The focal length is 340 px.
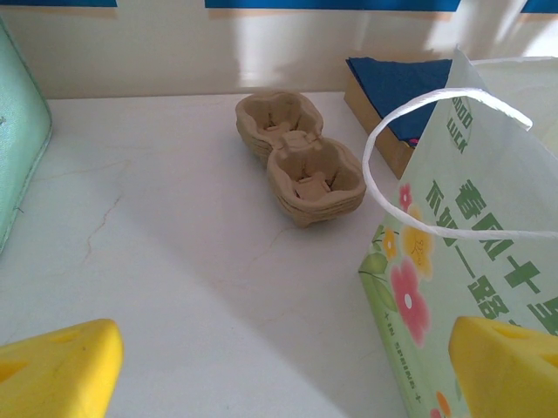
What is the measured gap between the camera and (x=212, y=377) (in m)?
0.311

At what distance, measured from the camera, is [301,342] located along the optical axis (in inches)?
13.29

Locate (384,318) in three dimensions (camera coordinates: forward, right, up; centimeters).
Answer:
(33.1, 10.2, -10.6)

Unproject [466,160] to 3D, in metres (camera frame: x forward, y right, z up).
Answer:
(0.183, 0.101, 0.026)

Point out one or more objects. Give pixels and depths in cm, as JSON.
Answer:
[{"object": "brown two-cup carrier", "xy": [301, 166], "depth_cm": 43.0}, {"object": "paper bag", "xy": [471, 219], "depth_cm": 18.5}]

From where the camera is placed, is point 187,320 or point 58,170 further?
point 58,170

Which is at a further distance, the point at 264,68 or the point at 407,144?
the point at 264,68

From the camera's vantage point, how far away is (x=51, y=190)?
1.419 ft

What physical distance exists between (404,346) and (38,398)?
28.8cm

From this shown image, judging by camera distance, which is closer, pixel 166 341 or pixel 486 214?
pixel 486 214

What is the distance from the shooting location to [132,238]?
1.305ft

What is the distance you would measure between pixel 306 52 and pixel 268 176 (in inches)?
12.05

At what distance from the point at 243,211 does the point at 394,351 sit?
9.15 inches

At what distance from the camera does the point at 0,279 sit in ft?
1.164

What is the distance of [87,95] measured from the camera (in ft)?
1.912

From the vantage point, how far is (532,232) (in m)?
0.148

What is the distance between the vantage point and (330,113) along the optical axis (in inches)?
22.90

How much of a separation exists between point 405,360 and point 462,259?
140 mm
